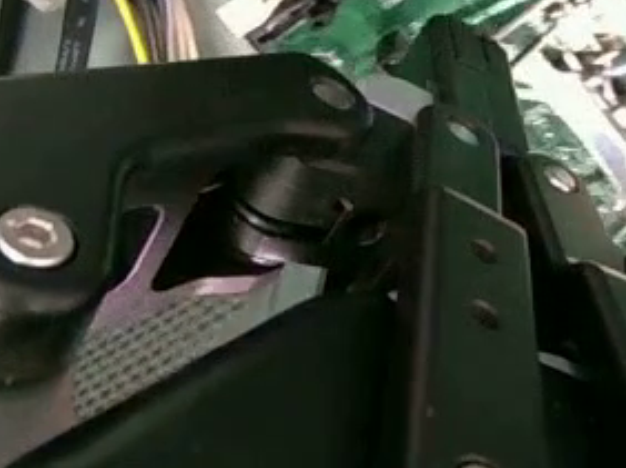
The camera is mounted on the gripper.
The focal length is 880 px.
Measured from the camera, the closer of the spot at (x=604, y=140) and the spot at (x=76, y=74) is the spot at (x=76, y=74).
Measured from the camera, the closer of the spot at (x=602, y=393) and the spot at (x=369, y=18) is the spot at (x=602, y=393).
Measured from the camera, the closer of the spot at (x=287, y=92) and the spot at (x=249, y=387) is the spot at (x=249, y=387).
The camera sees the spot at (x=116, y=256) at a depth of 7.9 cm.
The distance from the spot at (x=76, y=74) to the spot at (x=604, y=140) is 12.3 cm.
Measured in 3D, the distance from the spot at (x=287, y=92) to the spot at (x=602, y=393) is 5.1 cm.
